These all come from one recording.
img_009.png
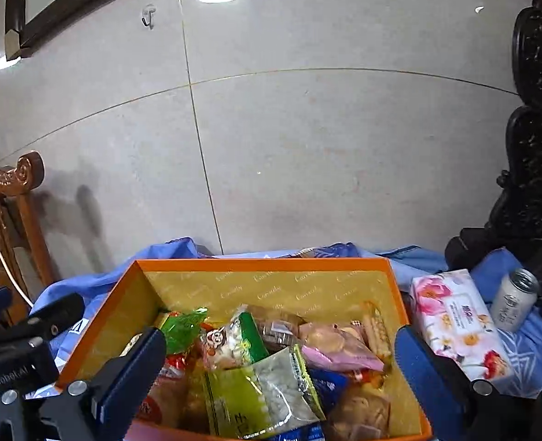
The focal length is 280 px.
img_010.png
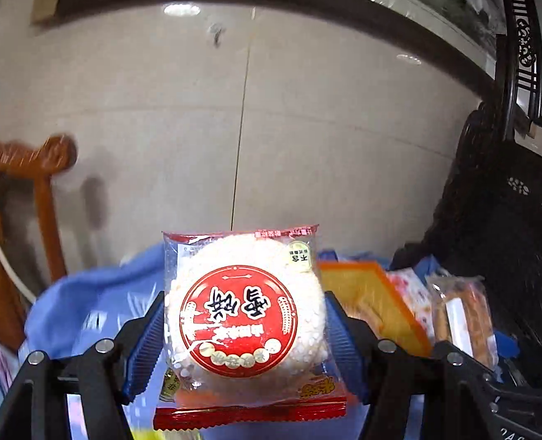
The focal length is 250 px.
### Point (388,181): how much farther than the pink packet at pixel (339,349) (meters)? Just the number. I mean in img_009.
0.148

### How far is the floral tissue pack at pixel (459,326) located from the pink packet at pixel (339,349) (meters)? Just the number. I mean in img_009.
0.135

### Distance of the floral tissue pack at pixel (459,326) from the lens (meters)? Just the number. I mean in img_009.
0.239

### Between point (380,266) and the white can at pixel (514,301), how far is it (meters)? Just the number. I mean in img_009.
0.207

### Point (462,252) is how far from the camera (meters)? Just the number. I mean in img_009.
0.333

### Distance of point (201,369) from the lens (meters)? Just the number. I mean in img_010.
0.086

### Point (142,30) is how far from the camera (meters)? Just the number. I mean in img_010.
0.300

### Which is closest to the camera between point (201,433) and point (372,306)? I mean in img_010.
point (201,433)

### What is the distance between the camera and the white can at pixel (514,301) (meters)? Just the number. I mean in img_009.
0.263

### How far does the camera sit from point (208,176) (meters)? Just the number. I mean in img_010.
0.454

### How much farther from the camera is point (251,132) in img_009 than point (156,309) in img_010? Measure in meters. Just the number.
0.308

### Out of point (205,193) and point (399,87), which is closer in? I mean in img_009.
point (399,87)

